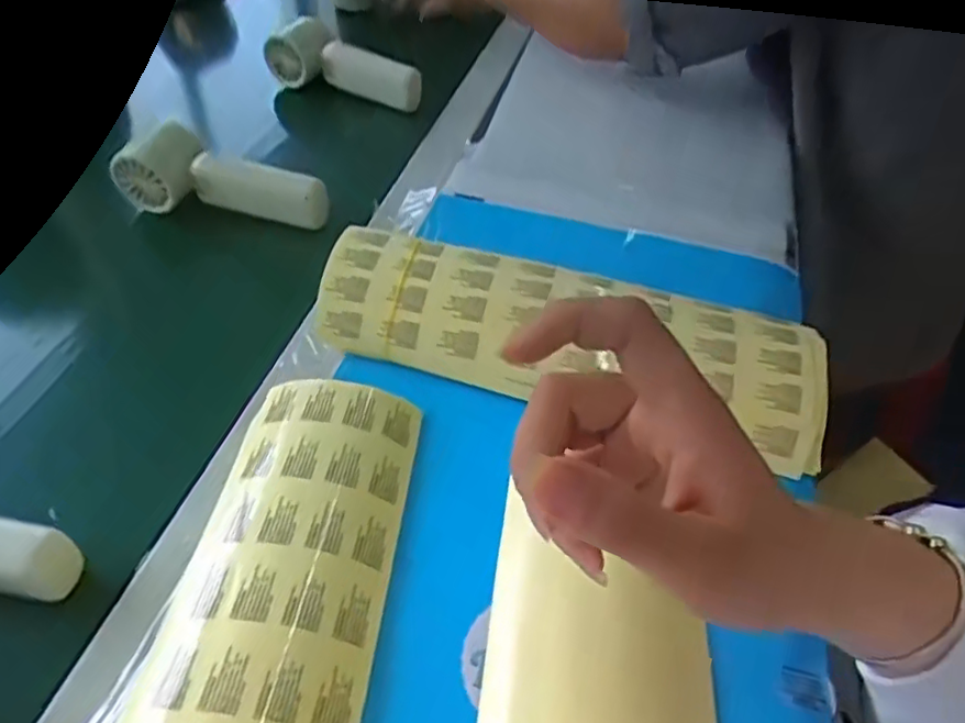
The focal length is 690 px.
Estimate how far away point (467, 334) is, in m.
0.412
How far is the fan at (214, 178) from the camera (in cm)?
53.9
